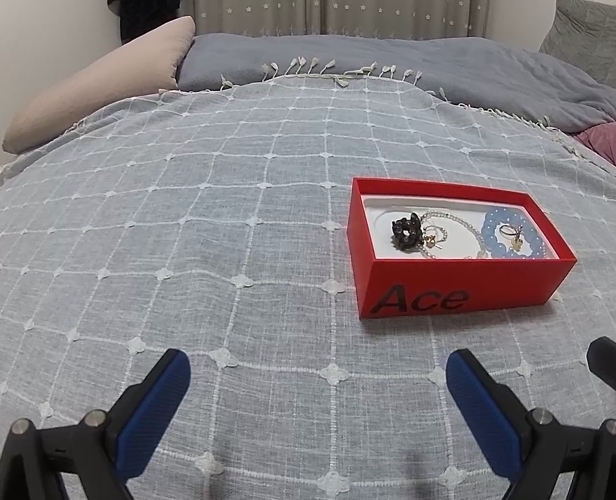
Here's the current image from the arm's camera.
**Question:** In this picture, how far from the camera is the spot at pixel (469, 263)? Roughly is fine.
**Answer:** ~17 centimeters

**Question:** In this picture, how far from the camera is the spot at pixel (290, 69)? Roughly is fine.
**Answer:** ~63 centimeters

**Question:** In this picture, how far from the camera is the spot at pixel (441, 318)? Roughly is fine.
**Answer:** ~21 centimeters

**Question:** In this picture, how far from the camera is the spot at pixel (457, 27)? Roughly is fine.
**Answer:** ~161 centimeters

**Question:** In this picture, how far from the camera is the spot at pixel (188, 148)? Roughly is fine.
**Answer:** ~42 centimeters

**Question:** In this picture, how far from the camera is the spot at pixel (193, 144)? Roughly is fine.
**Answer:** ~42 centimeters

